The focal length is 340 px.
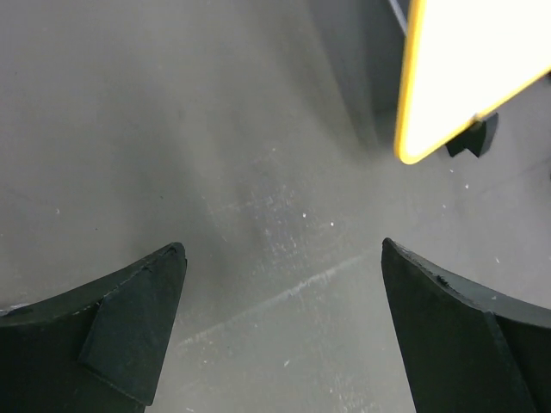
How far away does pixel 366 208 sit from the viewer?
9.13 inches

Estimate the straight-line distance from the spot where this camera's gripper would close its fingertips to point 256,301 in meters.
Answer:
0.065

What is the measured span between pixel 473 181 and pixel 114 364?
0.923 ft

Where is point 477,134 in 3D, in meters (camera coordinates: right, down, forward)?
(0.136, -0.050, 0.230)

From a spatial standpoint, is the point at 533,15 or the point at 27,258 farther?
the point at 533,15

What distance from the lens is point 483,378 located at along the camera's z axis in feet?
0.239

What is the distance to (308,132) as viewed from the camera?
216mm

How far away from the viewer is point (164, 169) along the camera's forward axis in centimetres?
18.1

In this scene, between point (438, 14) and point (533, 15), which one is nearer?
point (438, 14)

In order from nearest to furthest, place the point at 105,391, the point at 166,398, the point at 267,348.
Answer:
the point at 105,391, the point at 166,398, the point at 267,348

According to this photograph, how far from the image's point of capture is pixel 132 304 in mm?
98

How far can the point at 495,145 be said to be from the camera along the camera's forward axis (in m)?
0.284

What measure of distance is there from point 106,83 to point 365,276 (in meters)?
0.194

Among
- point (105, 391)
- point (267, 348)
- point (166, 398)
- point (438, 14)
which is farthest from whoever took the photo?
point (267, 348)

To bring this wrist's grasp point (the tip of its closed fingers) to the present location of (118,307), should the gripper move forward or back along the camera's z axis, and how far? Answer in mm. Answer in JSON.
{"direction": "back", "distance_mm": 59}

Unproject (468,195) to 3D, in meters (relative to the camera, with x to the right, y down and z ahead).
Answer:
(0.153, -0.009, 0.271)

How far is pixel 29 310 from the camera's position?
0.076 meters

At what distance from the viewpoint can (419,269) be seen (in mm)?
111

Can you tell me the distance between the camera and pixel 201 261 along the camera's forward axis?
18.8cm

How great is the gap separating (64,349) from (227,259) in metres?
0.126

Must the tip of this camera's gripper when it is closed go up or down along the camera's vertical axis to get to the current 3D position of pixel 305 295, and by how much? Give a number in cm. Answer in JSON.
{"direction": "down", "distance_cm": 3.7}

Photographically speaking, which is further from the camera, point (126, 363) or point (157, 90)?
point (157, 90)

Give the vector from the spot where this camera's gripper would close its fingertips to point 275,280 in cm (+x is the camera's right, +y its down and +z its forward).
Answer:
(-0.3, 2.5, 5.6)

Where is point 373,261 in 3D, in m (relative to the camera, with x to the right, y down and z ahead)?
(0.065, 0.038, 0.234)

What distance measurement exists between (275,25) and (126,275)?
0.176 m

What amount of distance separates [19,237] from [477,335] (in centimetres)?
18.6

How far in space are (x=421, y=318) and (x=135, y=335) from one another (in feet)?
0.290
